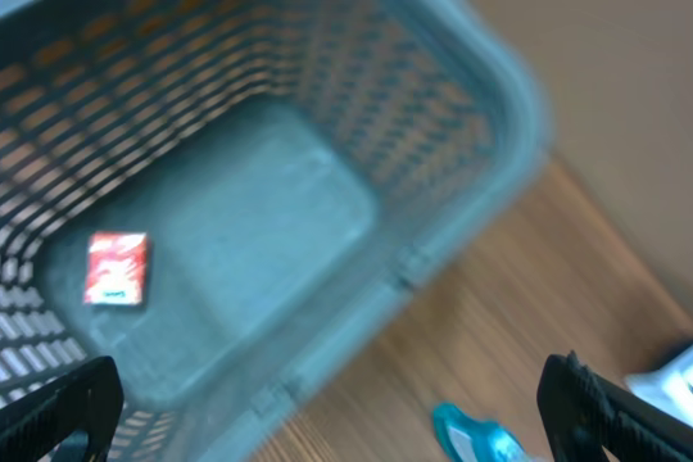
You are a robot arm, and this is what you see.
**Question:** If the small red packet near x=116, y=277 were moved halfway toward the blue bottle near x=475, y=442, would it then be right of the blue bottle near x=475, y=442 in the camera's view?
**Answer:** no

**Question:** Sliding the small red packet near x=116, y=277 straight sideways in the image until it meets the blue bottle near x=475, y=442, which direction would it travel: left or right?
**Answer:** right

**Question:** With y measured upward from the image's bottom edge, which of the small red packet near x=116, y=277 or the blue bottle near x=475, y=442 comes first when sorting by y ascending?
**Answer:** the blue bottle

